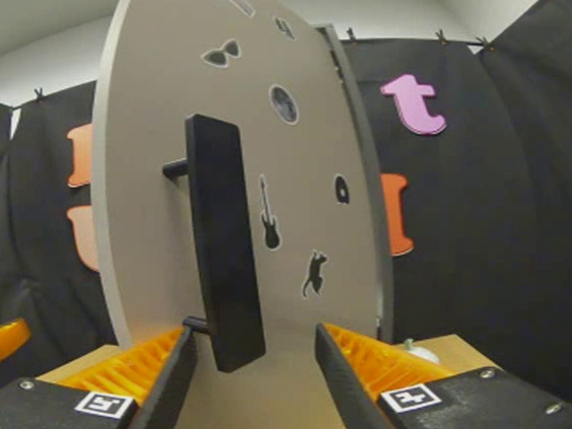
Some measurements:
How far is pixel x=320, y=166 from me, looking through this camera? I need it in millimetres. 329
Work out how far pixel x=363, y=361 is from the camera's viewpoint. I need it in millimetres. 111
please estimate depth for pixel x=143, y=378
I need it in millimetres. 90
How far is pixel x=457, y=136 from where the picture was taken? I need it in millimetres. 1034
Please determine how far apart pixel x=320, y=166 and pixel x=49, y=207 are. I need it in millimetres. 1193
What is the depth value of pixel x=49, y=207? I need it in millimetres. 1027
